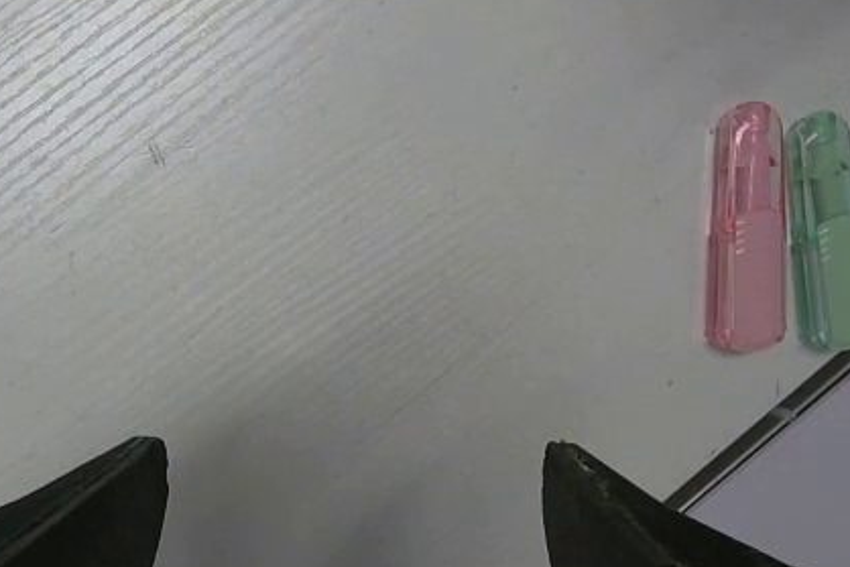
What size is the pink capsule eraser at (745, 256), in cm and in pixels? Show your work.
Real size ≈ 8.4 cm
Endpoints: (745, 104), (745, 350)
Size in pixels = 350 - 104 = 246 px
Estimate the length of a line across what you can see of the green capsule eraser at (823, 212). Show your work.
Real size ≈ 8.4 cm
Endpoints: (811, 115), (841, 349)
Size in pixels = sqrt((841 - 811)^2 + (349 - 115)^2) = 236 px
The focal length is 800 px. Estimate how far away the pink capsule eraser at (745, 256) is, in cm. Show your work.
Depth = focal length * real size / size in pixels = 800 * 8.4 / 246 = 27.3 cm
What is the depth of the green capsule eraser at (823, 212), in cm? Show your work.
Depth = focal length * real size / size in pixels = 800 * 8.4 / 236 = 28.5 cm
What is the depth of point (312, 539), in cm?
26.6
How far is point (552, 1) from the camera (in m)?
0.256
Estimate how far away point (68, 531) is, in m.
0.106
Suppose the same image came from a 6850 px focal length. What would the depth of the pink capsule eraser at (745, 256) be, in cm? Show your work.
Depth = focal length * real size / size in pixels = 6850 * 8.4 / 246 = 233.9 cm
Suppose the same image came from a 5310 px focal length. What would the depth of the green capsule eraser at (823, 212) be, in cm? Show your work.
Depth = focal length * real size / size in pixels = 5310 * 8.4 / 236 = 189.0 cm
